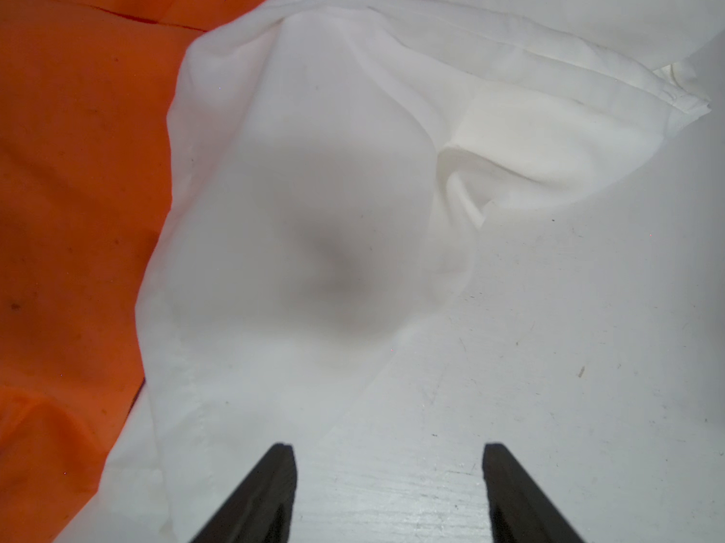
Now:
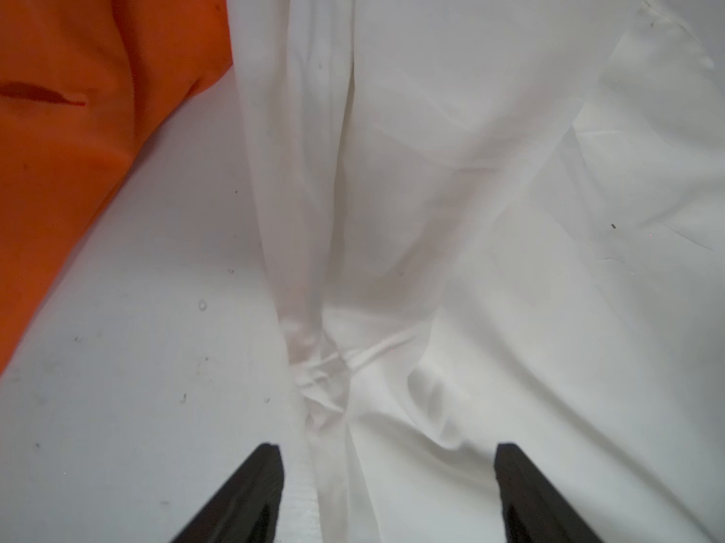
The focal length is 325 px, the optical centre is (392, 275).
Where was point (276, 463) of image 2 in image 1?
on the gripper
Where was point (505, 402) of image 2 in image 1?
[617, 332]
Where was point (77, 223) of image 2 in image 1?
hidden
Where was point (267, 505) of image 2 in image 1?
on the gripper
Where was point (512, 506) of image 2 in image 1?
on the gripper
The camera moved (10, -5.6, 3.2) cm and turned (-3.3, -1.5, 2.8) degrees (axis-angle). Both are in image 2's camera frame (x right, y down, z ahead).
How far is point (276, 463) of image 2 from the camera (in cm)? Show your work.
Same point in image 1: it moves with the camera, so can't triangulate
Estimated depth ≈ 8.9 cm
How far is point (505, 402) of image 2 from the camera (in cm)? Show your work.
Same point in image 1: (617, 332)
Lens distortion: small, but non-square pixels can throw off triangulation
Estimated depth ≈ 19.8 cm
